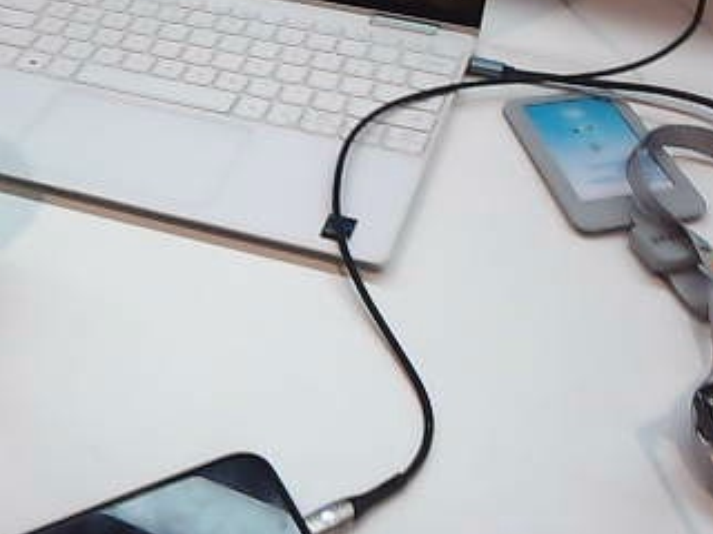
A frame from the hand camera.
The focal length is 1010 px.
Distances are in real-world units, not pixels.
**Question:** How far is it from point (482,443) over to point (667,7)?
**Answer:** 37.2 cm

**Question:** Where along the depth axis is point (667,7), counting from the camera?
**Answer:** Point (667,7) sits about 65.4 cm away.

**Question:** Tell me if point (495,74) is beyond 36 cm from the camera.
**Answer:** Yep

